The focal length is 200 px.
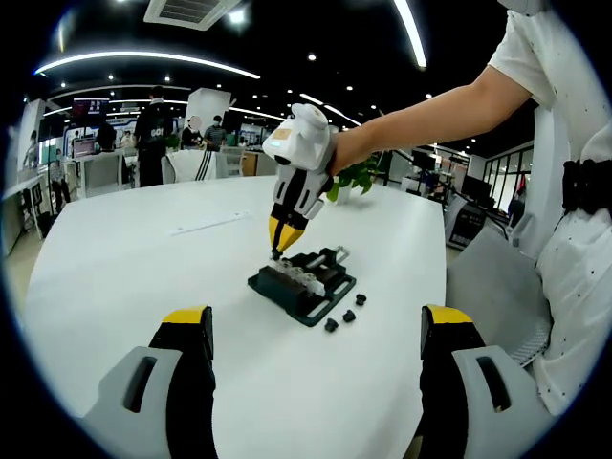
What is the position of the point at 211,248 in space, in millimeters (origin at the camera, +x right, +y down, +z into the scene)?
(-219, 56, 398)

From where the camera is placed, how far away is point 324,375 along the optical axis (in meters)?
0.18

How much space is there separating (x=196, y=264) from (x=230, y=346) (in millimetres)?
197

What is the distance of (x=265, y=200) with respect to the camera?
81.9cm

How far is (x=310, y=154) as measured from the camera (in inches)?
9.02

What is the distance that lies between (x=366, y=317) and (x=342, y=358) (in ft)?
0.30

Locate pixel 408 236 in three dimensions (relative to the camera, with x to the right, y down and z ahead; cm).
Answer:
(34.6, 5.1, 66.7)

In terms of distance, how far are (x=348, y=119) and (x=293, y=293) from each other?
562.6 centimetres

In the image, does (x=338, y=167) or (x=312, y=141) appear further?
(x=338, y=167)

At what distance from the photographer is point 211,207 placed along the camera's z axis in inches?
25.26

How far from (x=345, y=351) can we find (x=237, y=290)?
19.0 cm

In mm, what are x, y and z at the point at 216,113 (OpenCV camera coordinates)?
(-2574, -2926, 4393)

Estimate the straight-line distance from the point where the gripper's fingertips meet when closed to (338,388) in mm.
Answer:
136

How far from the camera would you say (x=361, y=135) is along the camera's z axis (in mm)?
253

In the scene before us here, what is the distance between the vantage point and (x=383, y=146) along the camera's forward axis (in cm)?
25.8

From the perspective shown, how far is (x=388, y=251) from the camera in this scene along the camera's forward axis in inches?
20.88

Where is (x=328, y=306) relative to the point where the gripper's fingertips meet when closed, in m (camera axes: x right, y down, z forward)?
(0.021, 0.071, 0.175)

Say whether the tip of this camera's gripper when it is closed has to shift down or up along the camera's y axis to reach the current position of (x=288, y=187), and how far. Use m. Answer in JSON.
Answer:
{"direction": "up", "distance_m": 0.108}

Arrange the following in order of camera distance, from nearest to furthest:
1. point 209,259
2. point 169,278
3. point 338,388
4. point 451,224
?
1. point 338,388
2. point 169,278
3. point 209,259
4. point 451,224

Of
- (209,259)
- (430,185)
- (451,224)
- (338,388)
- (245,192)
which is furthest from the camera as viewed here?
(430,185)

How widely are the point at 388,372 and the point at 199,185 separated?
1.07 metres

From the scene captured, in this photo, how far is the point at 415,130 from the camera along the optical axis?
0.22 metres

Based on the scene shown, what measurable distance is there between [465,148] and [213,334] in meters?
6.48

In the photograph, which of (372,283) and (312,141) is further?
(372,283)

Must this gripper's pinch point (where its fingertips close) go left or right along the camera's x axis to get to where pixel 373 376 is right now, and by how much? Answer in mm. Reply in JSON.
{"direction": "right", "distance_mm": 69}

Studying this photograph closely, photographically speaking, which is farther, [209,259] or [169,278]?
[209,259]

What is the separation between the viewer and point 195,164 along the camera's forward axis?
3.344ft
